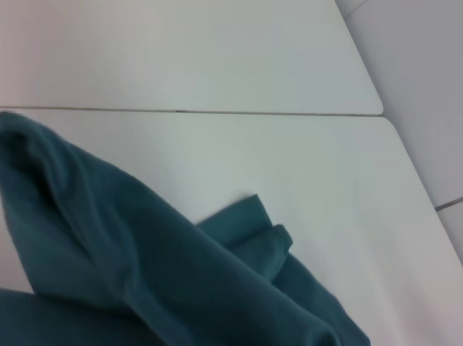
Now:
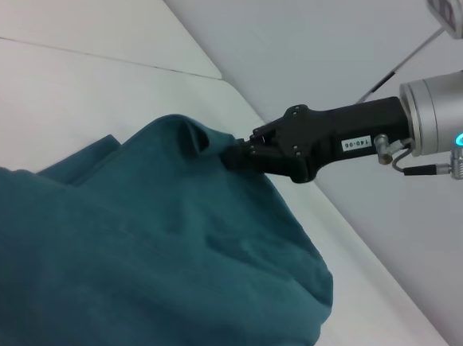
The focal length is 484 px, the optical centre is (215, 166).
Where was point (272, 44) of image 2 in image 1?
[444, 90]
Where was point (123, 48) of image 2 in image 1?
[286, 98]
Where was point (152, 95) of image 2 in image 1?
[300, 149]
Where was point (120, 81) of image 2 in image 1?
[274, 138]
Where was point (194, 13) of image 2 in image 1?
[371, 39]
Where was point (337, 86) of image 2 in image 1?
out of view
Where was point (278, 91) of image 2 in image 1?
[437, 139]
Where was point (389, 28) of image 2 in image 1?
out of view
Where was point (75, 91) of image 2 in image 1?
[232, 157]
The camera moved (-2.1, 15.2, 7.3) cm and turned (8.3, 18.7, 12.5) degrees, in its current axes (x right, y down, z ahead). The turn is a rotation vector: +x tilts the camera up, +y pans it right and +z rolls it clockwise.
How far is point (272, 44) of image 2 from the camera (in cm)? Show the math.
Match in image 1: (444, 90)
Lens distortion: small
With the camera's turn undone = (444, 90) rotated by (-8.3, -18.7, -12.5) degrees = (258, 138)
Shift in y = 138 − 44 = 94 px
Pixels from centre = 138 − 166 = -28 px
Depth = (focal length × move down − pixels from centre × move ahead) ÷ shift = (484 × 15.2 − (-28) × 7.3) ÷ 94 = (7356.8 − (-204.4)) ÷ 94 = 7561.2 ÷ 94 = 80.4 cm
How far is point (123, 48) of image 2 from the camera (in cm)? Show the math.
Match in image 1: (286, 98)
Lens distortion: small
With the camera's turn undone = (286, 98) rotated by (-8.3, -18.7, -12.5) degrees = (119, 172)
Shift in y = 172 − 48 = 124 px
Pixels from centre = 172 − 166 = 6 px
Depth = (focal length × move down − pixels from centre × move ahead) ÷ shift = (484 × 15.2 − 6 × 7.3) ÷ 124 = (7356.8 − 43.8) ÷ 124 = 7313 ÷ 124 = 59.0 cm
